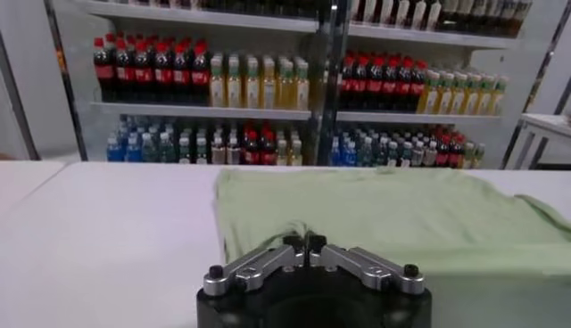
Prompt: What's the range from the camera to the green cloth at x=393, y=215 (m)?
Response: 0.474 m

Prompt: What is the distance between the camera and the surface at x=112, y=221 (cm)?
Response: 41.1 cm

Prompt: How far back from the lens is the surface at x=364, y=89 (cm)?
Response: 130.7 cm

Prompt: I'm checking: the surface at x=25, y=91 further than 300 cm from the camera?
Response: no

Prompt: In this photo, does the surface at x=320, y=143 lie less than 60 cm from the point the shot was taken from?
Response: no

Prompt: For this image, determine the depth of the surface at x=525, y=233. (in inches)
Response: 18.1 in

